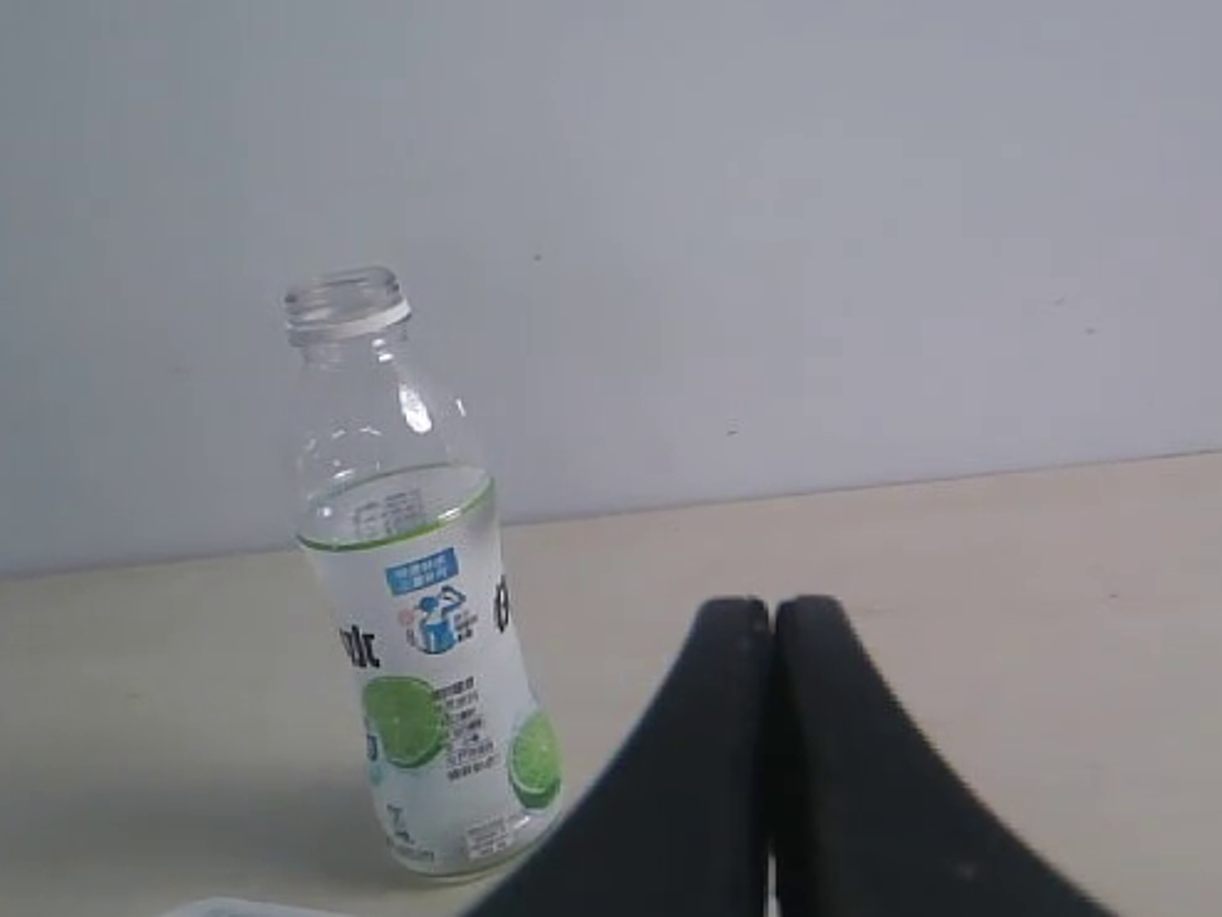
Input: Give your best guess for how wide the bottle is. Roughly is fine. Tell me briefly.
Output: My estimate is 6 cm.
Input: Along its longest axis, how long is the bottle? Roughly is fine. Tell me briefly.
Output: It's 21 cm long.
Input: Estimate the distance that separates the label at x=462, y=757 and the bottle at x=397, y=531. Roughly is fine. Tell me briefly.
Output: 9 cm
